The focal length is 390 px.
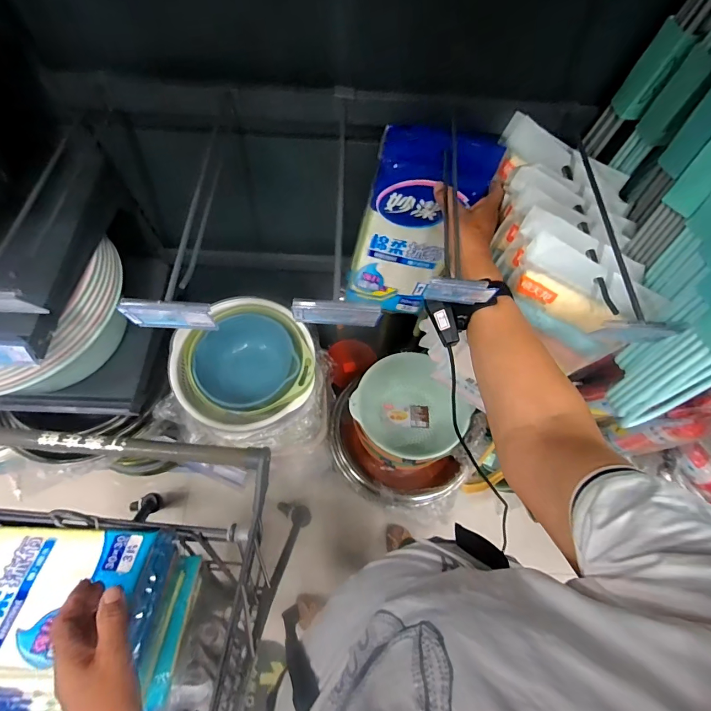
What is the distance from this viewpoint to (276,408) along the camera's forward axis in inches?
32.60

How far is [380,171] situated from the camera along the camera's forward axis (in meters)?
0.56

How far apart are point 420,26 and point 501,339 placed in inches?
17.14

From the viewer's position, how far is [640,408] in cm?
41.1

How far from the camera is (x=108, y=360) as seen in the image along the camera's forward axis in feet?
2.58

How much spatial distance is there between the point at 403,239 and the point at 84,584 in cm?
62.9

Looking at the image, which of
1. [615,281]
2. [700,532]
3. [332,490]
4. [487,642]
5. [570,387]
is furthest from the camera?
[332,490]

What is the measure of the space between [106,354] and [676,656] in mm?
898

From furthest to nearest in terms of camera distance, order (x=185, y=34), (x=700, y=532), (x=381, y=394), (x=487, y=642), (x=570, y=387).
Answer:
(x=381, y=394), (x=185, y=34), (x=570, y=387), (x=487, y=642), (x=700, y=532)

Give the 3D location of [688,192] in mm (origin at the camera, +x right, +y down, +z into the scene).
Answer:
(345, -170, 401)

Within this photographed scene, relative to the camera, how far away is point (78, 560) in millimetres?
510

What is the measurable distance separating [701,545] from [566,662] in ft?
0.33

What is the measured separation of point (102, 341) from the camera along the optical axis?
767mm

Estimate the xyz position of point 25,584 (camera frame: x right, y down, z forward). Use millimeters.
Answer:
(-426, 296, 499)

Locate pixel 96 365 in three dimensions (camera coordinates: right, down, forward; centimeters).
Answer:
(-52.0, 1.9, 77.6)

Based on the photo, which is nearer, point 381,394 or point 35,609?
point 35,609

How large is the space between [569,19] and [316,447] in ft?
2.84

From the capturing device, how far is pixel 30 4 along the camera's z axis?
0.46 m

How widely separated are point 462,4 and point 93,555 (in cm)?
85.9

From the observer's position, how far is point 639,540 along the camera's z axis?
0.23 meters

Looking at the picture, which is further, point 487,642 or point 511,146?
point 511,146

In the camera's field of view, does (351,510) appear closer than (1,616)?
No

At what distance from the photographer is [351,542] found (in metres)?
1.24
